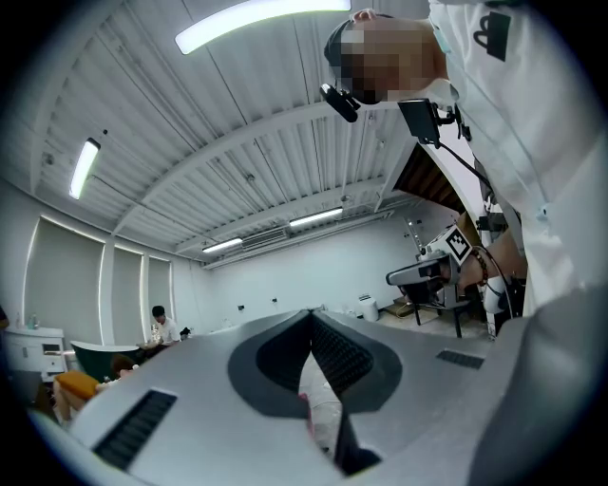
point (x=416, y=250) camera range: 150.1 in
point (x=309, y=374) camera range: 62.3 in
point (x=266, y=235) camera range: 148.4 in
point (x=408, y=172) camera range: 95.4 in
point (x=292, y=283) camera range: 160.0 in
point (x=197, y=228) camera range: 112.7 in
